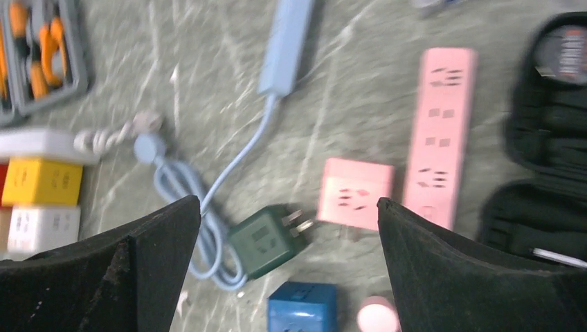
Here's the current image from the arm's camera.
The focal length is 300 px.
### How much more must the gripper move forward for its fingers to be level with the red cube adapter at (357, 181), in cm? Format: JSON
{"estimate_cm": 8.2}

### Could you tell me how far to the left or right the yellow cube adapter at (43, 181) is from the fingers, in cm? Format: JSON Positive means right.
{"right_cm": -32.2}

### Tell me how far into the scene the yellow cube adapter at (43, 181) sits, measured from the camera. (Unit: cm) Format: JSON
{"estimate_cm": 38.1}

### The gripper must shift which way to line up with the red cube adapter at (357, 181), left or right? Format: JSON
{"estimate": "right"}

